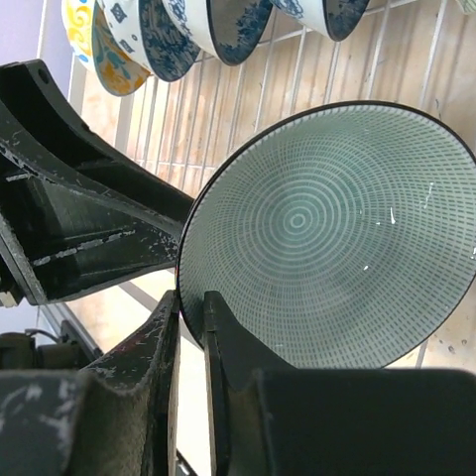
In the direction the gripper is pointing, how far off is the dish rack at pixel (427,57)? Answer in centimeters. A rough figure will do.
Looks like 13 centimeters.

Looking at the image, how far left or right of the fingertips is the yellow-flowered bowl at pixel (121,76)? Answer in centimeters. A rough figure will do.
Estimate: 7 centimeters left.

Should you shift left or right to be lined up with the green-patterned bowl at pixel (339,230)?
right

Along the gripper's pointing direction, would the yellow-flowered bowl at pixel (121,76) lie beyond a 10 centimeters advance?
yes

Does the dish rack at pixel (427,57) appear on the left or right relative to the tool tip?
Easy: right.

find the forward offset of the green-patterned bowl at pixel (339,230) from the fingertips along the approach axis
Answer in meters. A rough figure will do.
Something like 0.04 meters.

